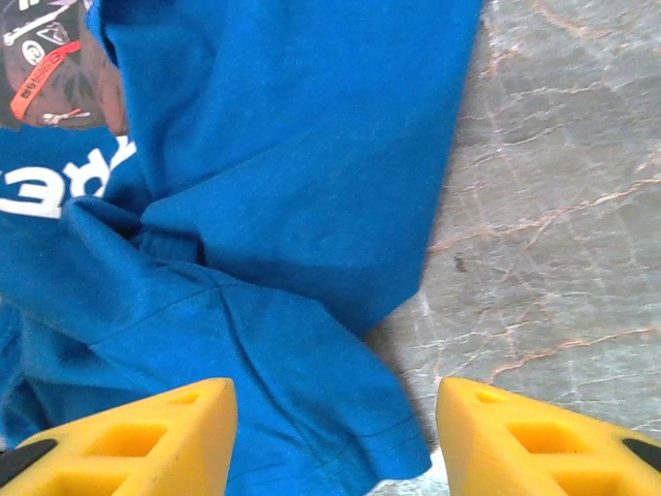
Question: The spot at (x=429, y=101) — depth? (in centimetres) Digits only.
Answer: 16.0

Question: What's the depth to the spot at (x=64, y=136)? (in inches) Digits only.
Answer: 8.4

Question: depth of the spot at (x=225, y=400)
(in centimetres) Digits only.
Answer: 8.7

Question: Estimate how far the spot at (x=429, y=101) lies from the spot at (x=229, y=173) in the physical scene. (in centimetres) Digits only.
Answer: 8.6

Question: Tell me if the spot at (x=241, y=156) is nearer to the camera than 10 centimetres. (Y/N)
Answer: N

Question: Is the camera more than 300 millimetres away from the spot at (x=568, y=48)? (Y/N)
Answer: N

